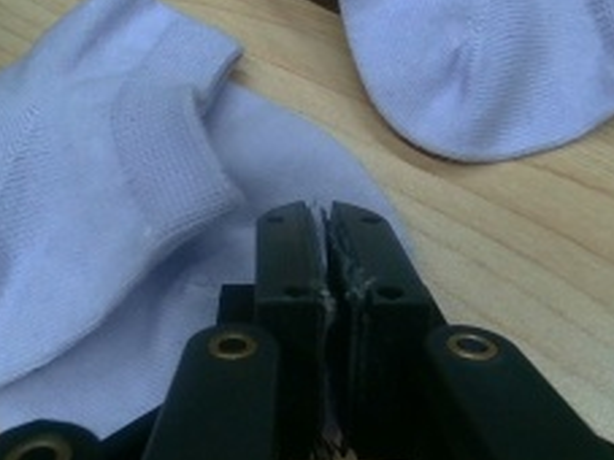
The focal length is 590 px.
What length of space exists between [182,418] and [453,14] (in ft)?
0.343

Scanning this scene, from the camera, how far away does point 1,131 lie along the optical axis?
0.114 meters

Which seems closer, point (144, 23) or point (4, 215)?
point (4, 215)

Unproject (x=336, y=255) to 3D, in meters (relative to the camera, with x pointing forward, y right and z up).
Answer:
(0.088, 0.004, -0.004)

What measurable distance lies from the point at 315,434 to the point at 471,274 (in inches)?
2.13

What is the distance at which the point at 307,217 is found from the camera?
93 mm

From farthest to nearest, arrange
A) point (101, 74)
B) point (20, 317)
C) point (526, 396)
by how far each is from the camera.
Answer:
point (101, 74), point (20, 317), point (526, 396)

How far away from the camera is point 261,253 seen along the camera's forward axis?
8.3 centimetres

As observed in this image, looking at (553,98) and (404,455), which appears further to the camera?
(553,98)

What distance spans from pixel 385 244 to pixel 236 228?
28mm

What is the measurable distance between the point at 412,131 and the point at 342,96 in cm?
2.1

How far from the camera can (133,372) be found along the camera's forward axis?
3.49 inches

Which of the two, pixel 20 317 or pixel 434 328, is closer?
pixel 434 328

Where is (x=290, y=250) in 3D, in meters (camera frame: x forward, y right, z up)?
(0.083, -0.002, -0.003)

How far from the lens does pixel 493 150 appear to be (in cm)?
12.9

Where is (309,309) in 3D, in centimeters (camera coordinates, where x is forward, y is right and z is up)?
(7.2, 0.0, -1.0)

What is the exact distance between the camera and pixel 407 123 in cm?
12.8

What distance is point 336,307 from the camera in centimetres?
8.2

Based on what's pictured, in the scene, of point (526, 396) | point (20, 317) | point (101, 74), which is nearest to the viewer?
point (526, 396)

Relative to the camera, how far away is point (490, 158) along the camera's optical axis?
129 millimetres

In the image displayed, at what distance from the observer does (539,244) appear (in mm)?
121

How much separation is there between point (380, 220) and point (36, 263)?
6.3cm

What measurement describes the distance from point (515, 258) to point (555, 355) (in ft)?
0.065
